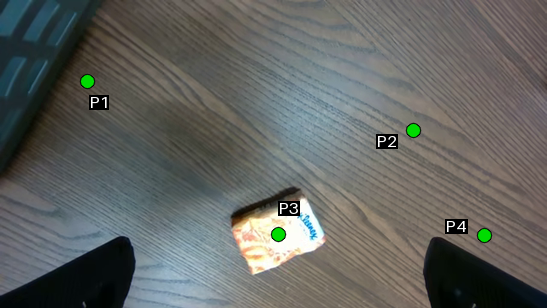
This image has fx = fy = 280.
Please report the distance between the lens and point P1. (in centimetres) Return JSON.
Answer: {"estimate_cm": 22.4}
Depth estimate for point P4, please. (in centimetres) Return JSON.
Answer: {"estimate_cm": 31.8}
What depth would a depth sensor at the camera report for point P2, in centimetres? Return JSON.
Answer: {"estimate_cm": 27.7}
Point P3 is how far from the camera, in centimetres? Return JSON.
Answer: {"estimate_cm": 24.7}
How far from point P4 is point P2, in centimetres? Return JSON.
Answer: {"estimate_cm": 16.2}
